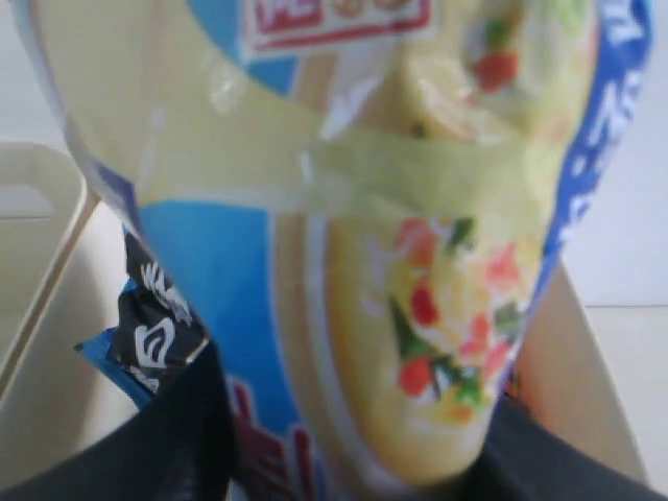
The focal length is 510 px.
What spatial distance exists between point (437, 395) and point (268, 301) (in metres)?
0.024

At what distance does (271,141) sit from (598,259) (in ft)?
0.922

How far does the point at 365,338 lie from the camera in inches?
2.43

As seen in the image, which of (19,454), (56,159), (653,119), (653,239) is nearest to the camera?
(19,454)

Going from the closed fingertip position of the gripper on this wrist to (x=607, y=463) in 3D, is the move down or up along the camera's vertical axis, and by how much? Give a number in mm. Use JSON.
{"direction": "down", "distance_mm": 33}

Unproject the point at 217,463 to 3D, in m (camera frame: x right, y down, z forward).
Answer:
(-0.020, 0.041, 0.090)

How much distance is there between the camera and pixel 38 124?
0.246 meters

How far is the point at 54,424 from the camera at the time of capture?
17.4cm

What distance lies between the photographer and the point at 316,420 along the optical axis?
6.7cm

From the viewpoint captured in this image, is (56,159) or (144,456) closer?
(144,456)

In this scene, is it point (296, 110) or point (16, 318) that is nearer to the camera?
point (296, 110)

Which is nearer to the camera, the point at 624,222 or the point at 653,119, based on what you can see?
the point at 653,119

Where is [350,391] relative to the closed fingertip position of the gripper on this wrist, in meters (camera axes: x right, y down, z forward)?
(0.003, -0.012, -0.056)

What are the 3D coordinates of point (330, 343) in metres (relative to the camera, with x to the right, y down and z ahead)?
(0.000, 0.014, 0.063)

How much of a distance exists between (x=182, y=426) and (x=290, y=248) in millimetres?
36

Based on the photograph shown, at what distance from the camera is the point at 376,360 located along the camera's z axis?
6.2 cm

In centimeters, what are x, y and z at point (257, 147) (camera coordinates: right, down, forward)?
(-0.8, -0.9, 5.8)

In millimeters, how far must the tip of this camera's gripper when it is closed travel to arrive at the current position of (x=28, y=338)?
114

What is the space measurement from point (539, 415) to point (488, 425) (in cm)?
11.6

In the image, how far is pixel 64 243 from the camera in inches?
7.89

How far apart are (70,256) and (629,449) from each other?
0.635 feet

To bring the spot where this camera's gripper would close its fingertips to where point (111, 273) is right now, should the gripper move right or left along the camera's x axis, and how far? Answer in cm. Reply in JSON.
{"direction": "left", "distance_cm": 9.1}

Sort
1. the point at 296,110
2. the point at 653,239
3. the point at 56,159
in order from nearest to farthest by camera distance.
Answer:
the point at 296,110, the point at 56,159, the point at 653,239

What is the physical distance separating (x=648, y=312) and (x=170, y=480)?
33.4cm

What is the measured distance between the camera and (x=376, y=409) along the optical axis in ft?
0.210

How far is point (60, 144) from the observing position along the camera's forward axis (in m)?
0.254

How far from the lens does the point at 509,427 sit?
0.078m
